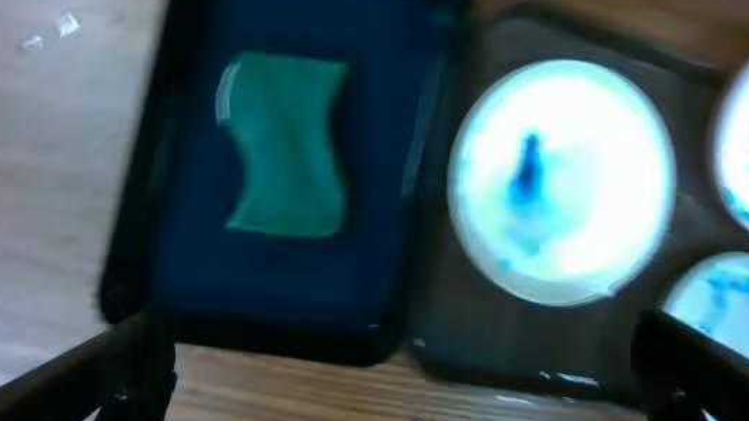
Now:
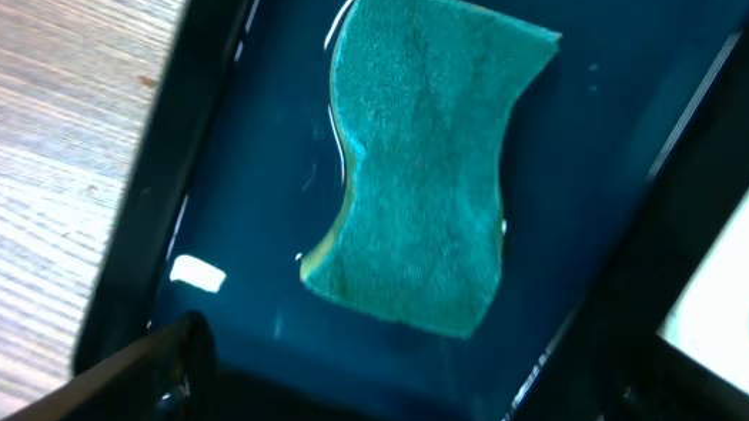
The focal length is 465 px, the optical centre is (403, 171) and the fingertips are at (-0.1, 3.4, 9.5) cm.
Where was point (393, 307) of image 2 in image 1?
[286, 229]
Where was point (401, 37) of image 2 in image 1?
[259, 81]
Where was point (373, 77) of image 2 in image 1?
[248, 104]
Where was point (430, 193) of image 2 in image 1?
[291, 159]
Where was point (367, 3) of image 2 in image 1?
[240, 67]
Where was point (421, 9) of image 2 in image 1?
[267, 64]
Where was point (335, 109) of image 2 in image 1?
[232, 123]
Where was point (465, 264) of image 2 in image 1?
[320, 195]
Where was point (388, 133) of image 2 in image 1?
[262, 131]
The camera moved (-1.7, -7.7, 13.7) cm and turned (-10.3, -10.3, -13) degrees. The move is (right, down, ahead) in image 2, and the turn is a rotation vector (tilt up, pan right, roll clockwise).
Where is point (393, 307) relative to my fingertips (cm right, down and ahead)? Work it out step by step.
Same point in image 1: (286, 229)
Lens distortion: small
Without the rotation = (286, 229) rotated by (10.3, 10.3, 13) degrees = (371, 127)
Parallax in y = 127 - 307 = -180 px
Pixels from centre = 127 - 171 = -44 px
Depth = (focal length * move down - pixels from centre * move ahead) / parallax = (465 * (-7.7) - (-44) * 13.7) / (-180) = (-3580.5 - (-602.8)) / (-180) = -2977.7 / (-180) = 16.5 cm
Right of the camera = (x - centre x) * depth / focal length = (393 - 403) * 16.5 / 465 = -0.4 cm
Down from the camera = (y - centre y) * depth / focal length = (307 - 171) * 16.5 / 465 = 4.8 cm
Offset = (right, down, depth) - fingertips = (-0.4, 4.8, 16.5) - (-0.1, 3.4, 9.5) = (-0.3, 1.4, 7.0) cm
Would the fingertips close on that exact spot? no
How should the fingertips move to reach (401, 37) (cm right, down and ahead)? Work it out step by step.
Same point in image 1: (259, 81)
Lens distortion: small
Without the rotation = (259, 81) rotated by (10.3, 10.3, 13) degrees = (374, -26)
Parallax in y = -26 - 37 = -63 px
Pixels from centre = -26 - 171 = -197 px
Depth = (focal length * move down - pixels from centre * move ahead) / parallax = (465 * (-7.7) - (-197) * 13.7) / (-63) = (-3580.5 - (-2698.9)) / (-63) = -881.6 / (-63) = 14.0 cm
Right of the camera = (x - centre x) * depth / focal length = (401 - 403) * 14.0 / 465 = -0.1 cm
Down from the camera = (y - centre y) * depth / focal length = (37 - 171) * 14.0 / 465 = -4.0 cm
Offset = (right, down, depth) - fingertips = (-0.1, -4.0, 14.0) - (-0.1, 3.4, 9.5) = (0.0, -7.4, 4.5) cm
Would the fingertips close on that exact spot? no
